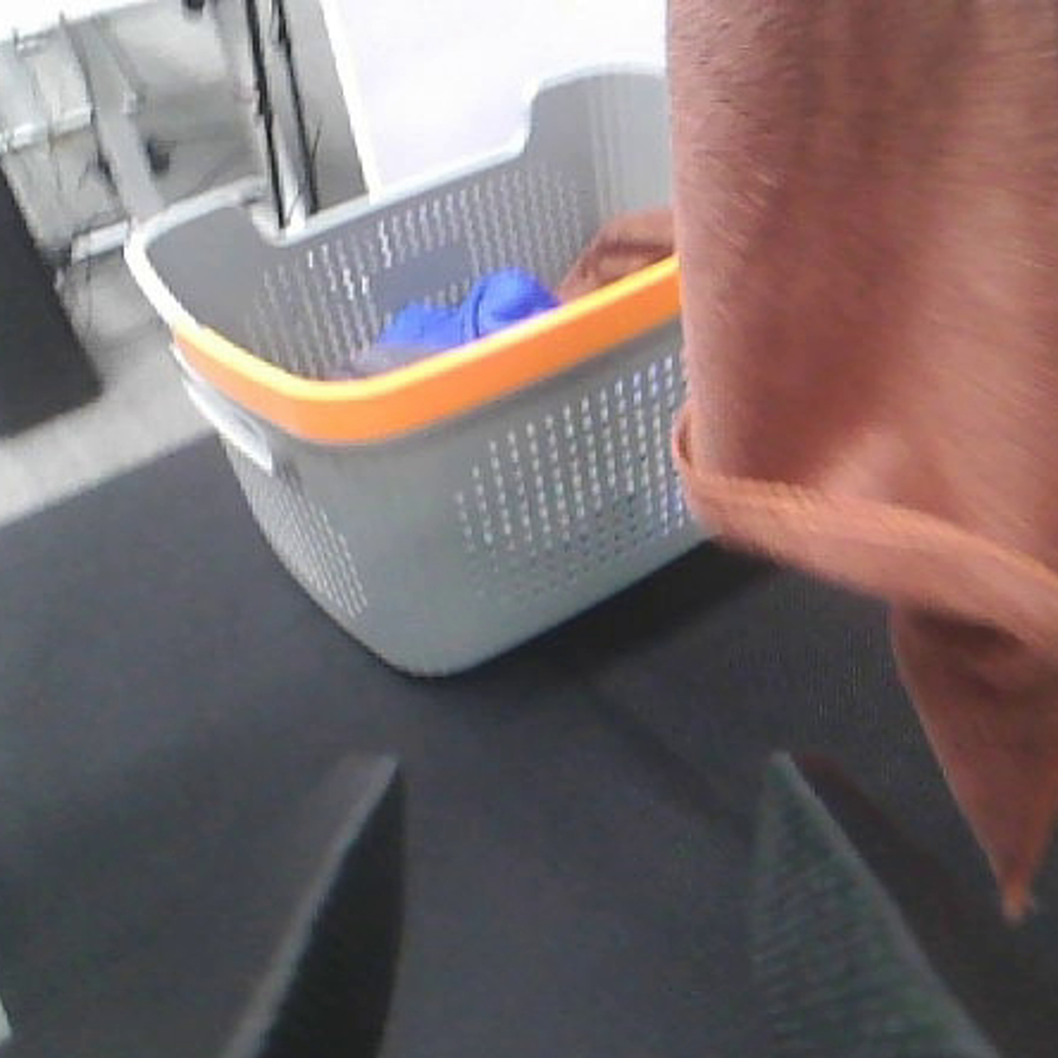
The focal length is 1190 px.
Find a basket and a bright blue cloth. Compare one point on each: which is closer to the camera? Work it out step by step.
Basket: at (458, 499), depth ≈ 52.2 cm
Bright blue cloth: at (511, 296), depth ≈ 67.7 cm
Compare the depths: 52.2 < 67.7
Closer: basket
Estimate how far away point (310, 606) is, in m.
0.678
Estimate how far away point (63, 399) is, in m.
2.283
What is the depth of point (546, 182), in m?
0.729
